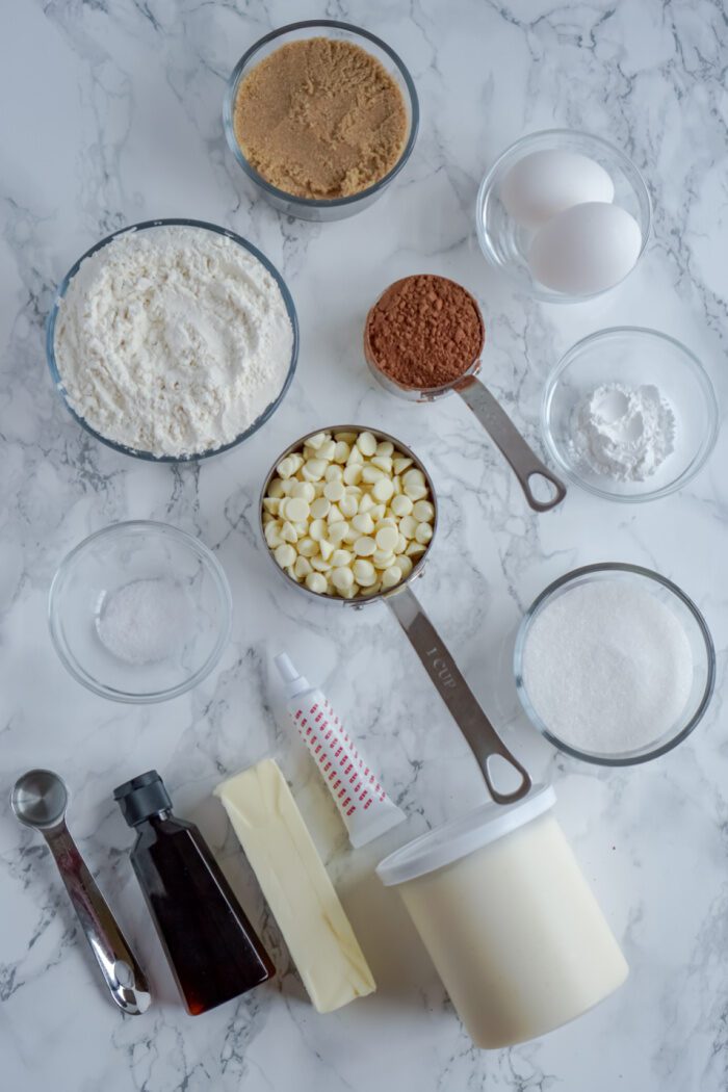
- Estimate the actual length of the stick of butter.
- 120 millimetres.
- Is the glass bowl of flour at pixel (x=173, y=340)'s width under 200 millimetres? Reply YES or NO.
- YES.
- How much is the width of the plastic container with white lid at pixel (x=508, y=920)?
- 77 millimetres.
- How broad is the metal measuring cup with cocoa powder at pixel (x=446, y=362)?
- 50 millimetres.
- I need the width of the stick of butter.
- 30 millimetres.
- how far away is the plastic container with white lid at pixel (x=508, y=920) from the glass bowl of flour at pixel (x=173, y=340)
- 308 millimetres.
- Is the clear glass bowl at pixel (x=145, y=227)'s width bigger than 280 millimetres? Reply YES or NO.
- NO.
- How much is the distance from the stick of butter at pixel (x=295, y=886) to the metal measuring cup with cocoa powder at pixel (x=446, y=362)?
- 260 millimetres.
